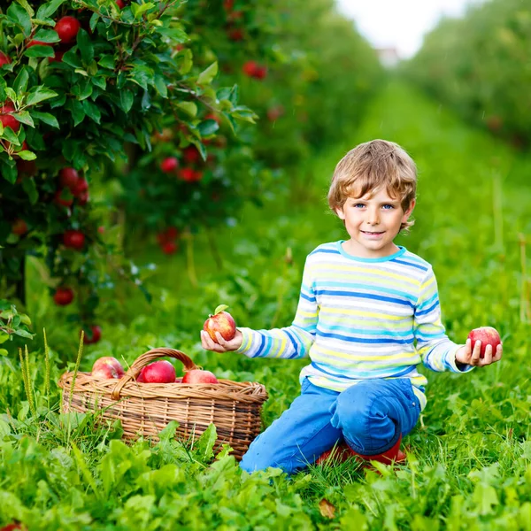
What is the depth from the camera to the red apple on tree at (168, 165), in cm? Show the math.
Edge pixels: (160, 164), (178, 164)
Physical size across the view ~ 13.7 cm
Size in pixels = 178 - 160 = 18 px
Focal length ~ 770 px
Depth = focal length * physical size / size in pixels = 770 * 13.7 / 18 = 586.1 cm
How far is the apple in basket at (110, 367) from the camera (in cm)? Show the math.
Edge pixels: (91, 371), (124, 371)
Physical size across the view ~ 13.0 cm
Size in pixels = 124 - 91 = 33 px
Depth = focal length * physical size / size in pixels = 770 * 13.0 / 33 = 303.3 cm
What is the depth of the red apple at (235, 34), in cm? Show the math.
Edge pixels: (228, 34), (243, 34)
Physical size across the view ~ 9.9 cm
Size in pixels = 243 - 228 = 15 px
Depth = focal length * physical size / size in pixels = 770 * 9.9 / 15 = 508.2 cm
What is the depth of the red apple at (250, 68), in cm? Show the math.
Edge pixels: (250, 60), (250, 77)
Physical size across the view ~ 13.6 cm
Size in pixels = 77 - 60 = 17 px
Depth = focal length * physical size / size in pixels = 770 * 13.6 / 17 = 616.0 cm
